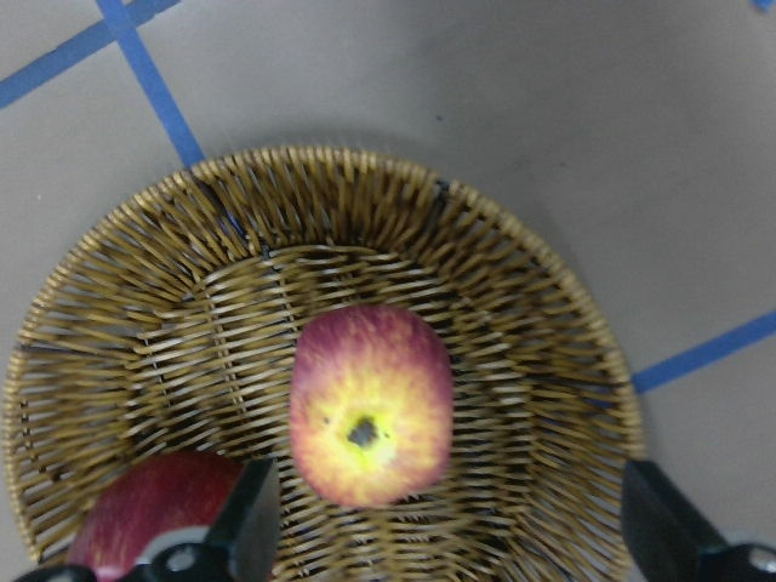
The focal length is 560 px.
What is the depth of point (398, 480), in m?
0.182
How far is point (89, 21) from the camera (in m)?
0.231
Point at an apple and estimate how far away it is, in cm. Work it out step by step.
Location: (370, 405)
Edges: (371, 304), (371, 507)
Size in pixels = 507 - 304 = 203 px
Actual size ≈ 6.7 cm
Distance = focal length × actual size / size in pixels = 560 × 6.7 / 203 = 18.5 cm
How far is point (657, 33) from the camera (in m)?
0.226
